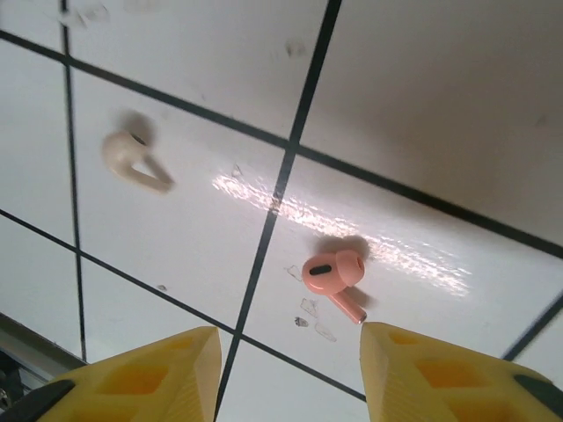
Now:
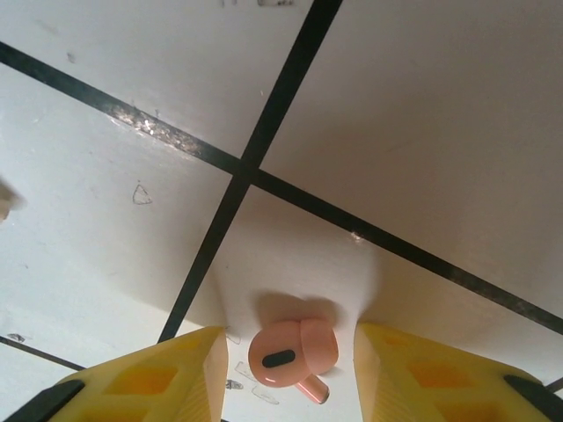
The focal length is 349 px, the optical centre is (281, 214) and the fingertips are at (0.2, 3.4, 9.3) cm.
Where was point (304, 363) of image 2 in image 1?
[338, 273]
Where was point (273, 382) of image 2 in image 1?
[319, 290]
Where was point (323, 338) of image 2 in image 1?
[351, 259]
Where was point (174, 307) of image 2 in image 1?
[256, 254]
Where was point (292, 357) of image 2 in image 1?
[329, 269]
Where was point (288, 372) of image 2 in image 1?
[328, 281]
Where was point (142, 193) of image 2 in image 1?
[237, 170]
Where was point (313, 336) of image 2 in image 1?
[344, 257]
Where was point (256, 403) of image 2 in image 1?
[319, 341]
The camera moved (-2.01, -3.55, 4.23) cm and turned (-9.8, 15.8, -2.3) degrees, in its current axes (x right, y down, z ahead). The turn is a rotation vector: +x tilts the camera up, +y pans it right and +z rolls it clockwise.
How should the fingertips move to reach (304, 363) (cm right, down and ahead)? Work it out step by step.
Match in image 1: (338, 273)
Lens distortion: small
With the camera's turn undone = (338, 273) rotated by (9.8, -15.8, 2.3) degrees = (240, 212)
Shift in y = 212 - 363 = -151 px
Pixels from centre = 212 - 214 = -2 px
Depth = (focal length * move down - pixels from centre * move ahead) / shift = (349 * (-3.55) - (-2) * 4.23) / (-151) = (-1238.95 - (-8.46)) / (-151) = -1230.49 / (-151) = 8.1 cm
Right of the camera = (x - centre x) * depth / focal length = (304 - 281) * 8.1 / 349 = 0.5 cm
Down from the camera = (y - centre y) * depth / focal length = (363 - 214) * 8.1 / 349 = 3.5 cm
From the fingertips = (right, down, depth) - fingertips = (0.5, 3.5, 8.1) - (0.2, 3.4, 9.3) = (0.3, 0.1, -1.2) cm
Between the fingers? yes
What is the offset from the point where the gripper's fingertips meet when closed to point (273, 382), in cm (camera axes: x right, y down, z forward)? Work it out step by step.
Match in image 1: (319, 290)
Lens distortion: small
With the camera's turn undone = (319, 290) rotated by (9.8, -15.8, 2.3) degrees = (220, 229)
Shift in y = 229 - 382 = -153 px
Pixels from centre = 229 - 214 = 15 px
Depth = (focal length * move down - pixels from centre * move ahead) / shift = (349 * (-3.55) - 15 * 4.23) / (-153) = (-1238.95 - 63.45) / (-153) = -1302.4 / (-153) = 8.5 cm
Right of the camera = (x - centre x) * depth / focal length = (273 - 281) * 8.5 / 349 = -0.2 cm
Down from the camera = (y - centre y) * depth / focal length = (382 - 214) * 8.5 / 349 = 4.1 cm
From the fingertips = (right, down, depth) - fingertips = (-0.2, 4.1, 8.5) - (0.2, 3.4, 9.3) = (-0.4, 0.7, -0.8) cm
Between the fingers? yes
